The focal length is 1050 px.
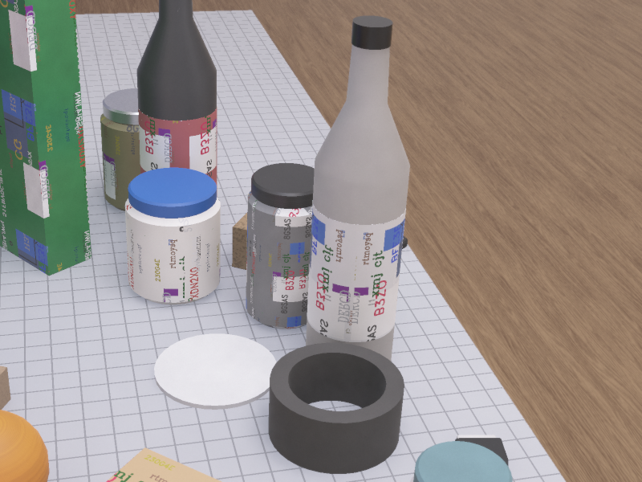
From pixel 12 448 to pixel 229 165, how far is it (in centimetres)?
62.5

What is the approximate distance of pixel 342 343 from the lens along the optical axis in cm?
85.3

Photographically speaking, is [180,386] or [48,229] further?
[48,229]

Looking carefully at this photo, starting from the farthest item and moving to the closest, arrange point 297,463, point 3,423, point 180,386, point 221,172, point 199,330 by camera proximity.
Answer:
point 221,172 → point 199,330 → point 180,386 → point 297,463 → point 3,423

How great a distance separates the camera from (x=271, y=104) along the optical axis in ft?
4.739

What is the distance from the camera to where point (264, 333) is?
3.103 feet

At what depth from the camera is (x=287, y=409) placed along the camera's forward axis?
77.5 centimetres

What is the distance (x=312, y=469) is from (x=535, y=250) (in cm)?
188.7

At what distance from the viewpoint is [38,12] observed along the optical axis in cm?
90.1

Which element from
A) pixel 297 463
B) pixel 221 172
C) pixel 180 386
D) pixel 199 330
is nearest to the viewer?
pixel 297 463

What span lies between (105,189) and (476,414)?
0.505 meters

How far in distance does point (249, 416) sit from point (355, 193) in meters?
0.200

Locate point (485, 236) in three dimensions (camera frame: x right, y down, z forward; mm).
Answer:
(416, -11, 2640)

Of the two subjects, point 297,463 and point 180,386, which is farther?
point 180,386

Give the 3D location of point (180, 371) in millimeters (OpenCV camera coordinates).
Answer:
(-118, 110, 882)

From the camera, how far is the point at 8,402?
0.841 meters

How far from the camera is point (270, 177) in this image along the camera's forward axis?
0.913 metres

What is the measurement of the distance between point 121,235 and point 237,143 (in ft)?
0.907

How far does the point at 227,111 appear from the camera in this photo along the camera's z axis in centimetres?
141.6

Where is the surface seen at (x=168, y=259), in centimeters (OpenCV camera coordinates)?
(-13.9, 1.6, 95.1)

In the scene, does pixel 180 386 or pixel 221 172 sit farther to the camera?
pixel 221 172

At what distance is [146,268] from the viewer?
3.154ft

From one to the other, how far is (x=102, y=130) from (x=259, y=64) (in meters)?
0.519
